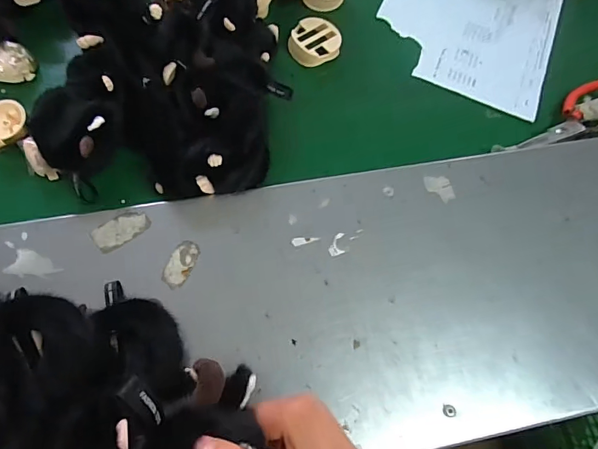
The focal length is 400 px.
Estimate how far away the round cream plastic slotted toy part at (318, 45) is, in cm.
46.4
